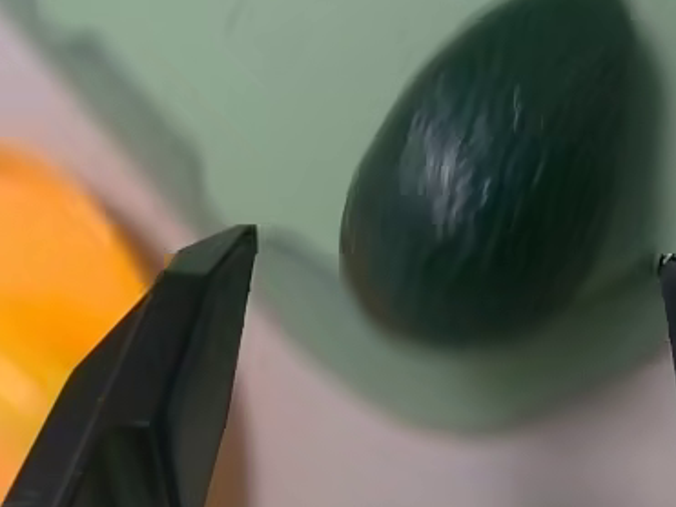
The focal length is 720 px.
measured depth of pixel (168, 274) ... 10.4 centimeters.
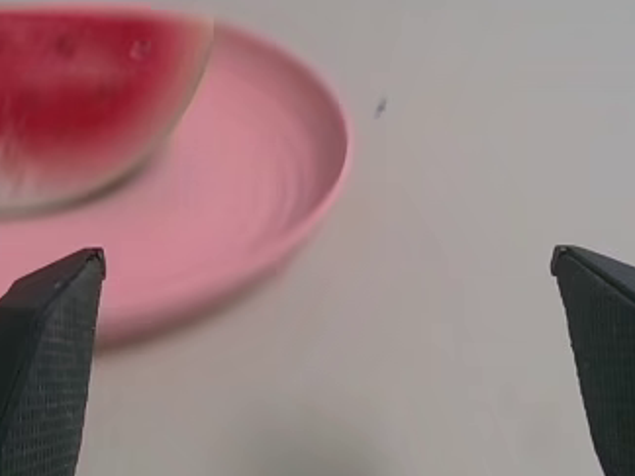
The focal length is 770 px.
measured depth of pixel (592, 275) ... 11.7 centimeters.
